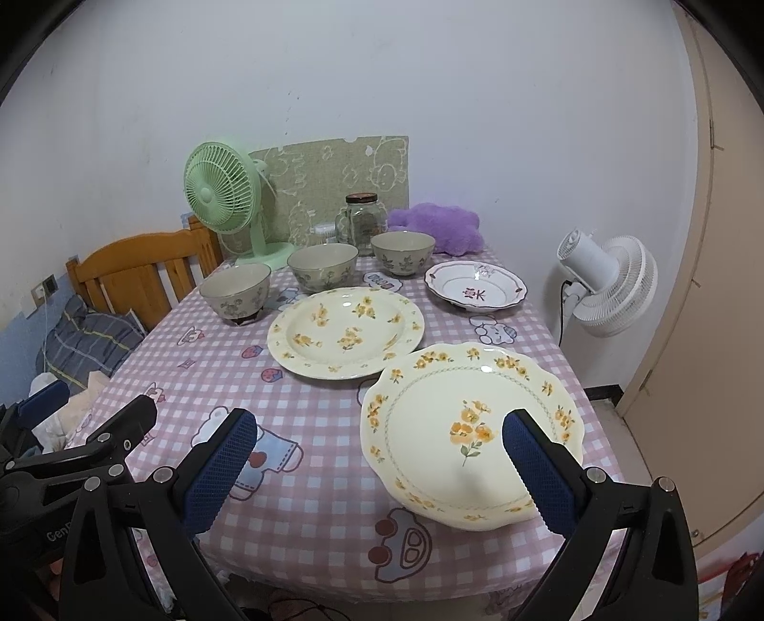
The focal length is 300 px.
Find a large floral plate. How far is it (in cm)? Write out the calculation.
Pixel: (345, 329)
Opposite edges: (266, 343), (424, 324)
Apparent size = sqrt((424 - 266)**2 + (343 - 324)**2) = 159 px
Physical size ~ 20.4 cm
Depth = focal length * physical size / apparent size = 300 * 20.4 / 159 = 38.5 cm
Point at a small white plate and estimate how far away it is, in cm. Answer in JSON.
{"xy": [474, 286], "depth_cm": 51.7}
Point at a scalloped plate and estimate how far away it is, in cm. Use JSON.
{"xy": [458, 410], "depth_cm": 29.2}
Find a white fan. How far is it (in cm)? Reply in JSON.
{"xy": [607, 282], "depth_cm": 55.7}
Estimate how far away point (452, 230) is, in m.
0.631
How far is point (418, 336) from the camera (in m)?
0.356
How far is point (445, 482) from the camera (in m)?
0.228
